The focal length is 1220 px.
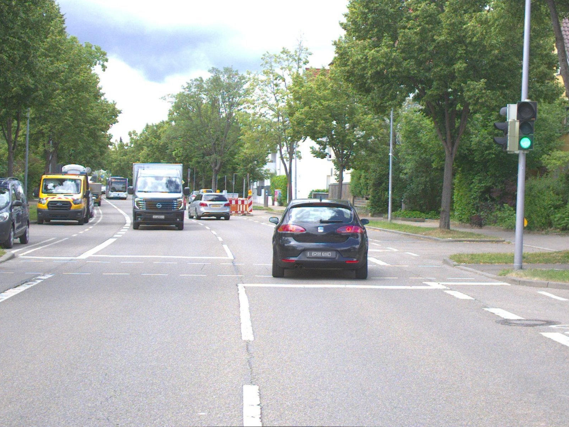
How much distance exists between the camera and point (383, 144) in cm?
6881

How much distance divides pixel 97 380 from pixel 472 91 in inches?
1333

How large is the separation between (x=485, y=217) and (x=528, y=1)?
23984 mm

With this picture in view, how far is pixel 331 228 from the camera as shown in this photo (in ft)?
68.8

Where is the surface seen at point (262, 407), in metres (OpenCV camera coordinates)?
(-0.16, 1.40, 8.85)

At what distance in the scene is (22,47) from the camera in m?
35.3

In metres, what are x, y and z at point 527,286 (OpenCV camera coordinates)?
(4.19, 1.25, 21.02)

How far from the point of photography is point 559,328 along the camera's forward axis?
14.5m

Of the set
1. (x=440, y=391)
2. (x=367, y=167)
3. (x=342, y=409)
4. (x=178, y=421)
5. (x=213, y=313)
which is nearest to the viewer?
(x=178, y=421)

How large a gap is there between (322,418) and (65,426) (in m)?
1.74

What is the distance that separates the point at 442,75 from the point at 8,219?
1773 centimetres

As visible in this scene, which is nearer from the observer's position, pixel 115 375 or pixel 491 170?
pixel 115 375

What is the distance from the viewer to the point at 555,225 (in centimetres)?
4256

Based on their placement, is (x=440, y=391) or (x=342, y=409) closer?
(x=342, y=409)

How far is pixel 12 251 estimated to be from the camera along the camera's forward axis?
89.3 feet

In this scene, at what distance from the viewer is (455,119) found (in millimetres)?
44401

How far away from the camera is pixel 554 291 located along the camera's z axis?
790 inches

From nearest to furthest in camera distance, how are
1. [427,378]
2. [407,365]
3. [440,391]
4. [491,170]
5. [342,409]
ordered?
[342,409] → [440,391] → [427,378] → [407,365] → [491,170]

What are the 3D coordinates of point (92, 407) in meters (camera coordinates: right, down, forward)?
(-1.38, 1.39, 8.80)

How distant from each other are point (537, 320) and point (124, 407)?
8.02m

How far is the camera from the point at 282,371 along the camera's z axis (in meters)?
10.6

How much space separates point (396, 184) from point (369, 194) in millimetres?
3187
